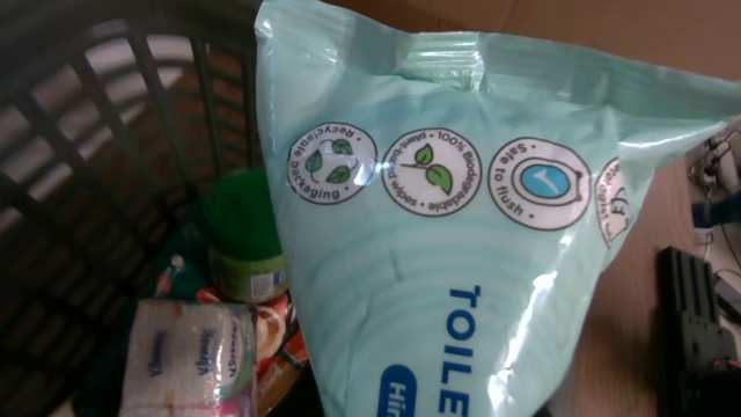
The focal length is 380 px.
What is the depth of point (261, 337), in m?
0.27
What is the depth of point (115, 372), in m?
0.27
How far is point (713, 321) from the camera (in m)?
0.42
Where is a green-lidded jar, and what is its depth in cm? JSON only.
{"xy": [237, 218], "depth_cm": 23.5}
